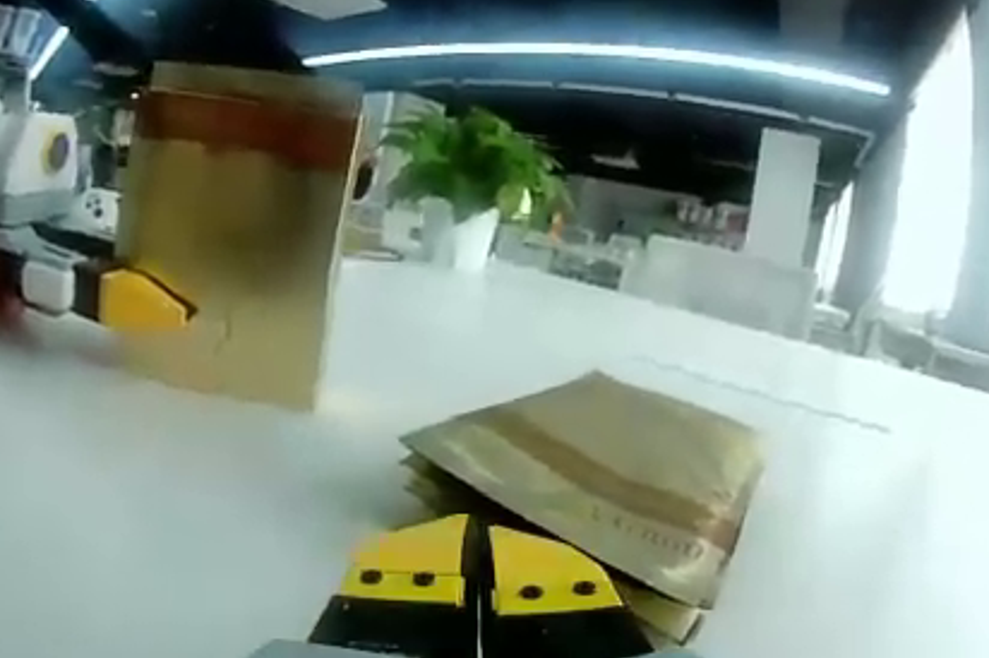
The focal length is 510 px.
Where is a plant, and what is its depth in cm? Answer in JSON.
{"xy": [471, 162], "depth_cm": 90.3}
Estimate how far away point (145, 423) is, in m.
0.18
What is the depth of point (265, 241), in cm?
23.1
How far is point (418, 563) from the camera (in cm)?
8.4
